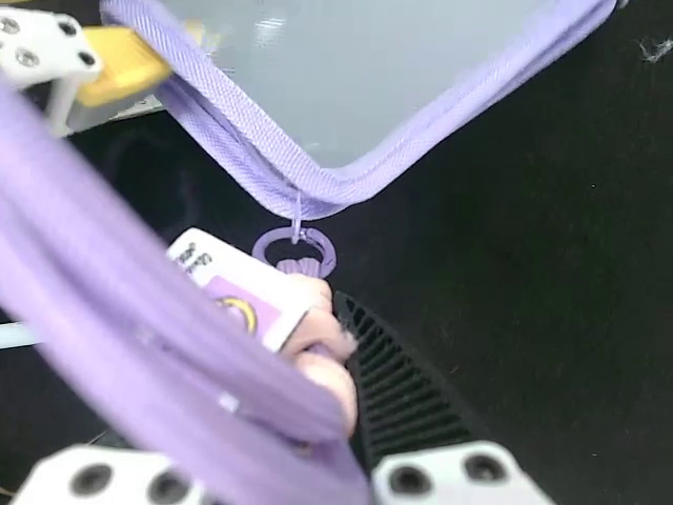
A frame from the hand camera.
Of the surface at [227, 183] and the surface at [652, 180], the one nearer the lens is the surface at [227, 183].
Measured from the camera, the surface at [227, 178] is 25 cm away.
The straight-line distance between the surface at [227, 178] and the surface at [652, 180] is 25 cm.
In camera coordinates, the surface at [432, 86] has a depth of 26 cm.
